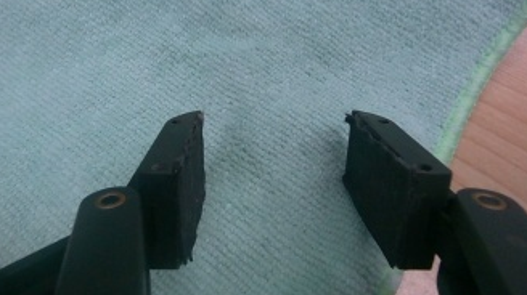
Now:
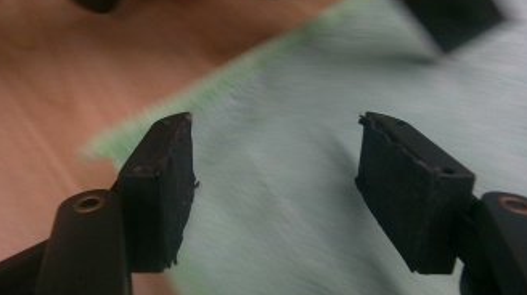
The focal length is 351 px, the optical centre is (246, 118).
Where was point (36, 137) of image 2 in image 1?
out of view
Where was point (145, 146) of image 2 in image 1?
on the gripper
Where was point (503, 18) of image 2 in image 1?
moved
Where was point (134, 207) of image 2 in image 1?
on the gripper
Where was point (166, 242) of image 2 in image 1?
on the gripper
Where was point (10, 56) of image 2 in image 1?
out of view
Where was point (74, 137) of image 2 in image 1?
out of view
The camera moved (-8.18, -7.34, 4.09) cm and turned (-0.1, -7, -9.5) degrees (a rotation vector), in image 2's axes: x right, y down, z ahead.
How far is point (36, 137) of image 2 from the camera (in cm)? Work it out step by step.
Same point in image 1: out of view, so can't triangulate
Depth by eye ≈ 12.5 cm
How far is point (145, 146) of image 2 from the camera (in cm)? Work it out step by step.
Same point in image 1: it moves with the camera, so can't triangulate
Depth by eye ≈ 7.5 cm
